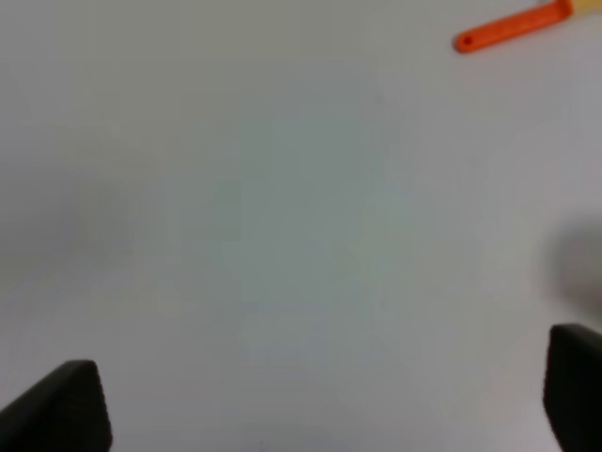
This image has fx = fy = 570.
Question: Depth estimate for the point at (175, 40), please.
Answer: Approx. 393 millimetres

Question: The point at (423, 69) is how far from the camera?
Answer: Approx. 394 millimetres

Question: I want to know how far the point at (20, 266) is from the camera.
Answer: Approx. 355 millimetres

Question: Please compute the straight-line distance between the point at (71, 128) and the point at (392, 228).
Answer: Approx. 219 millimetres

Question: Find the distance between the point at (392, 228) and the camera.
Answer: Approx. 371 millimetres

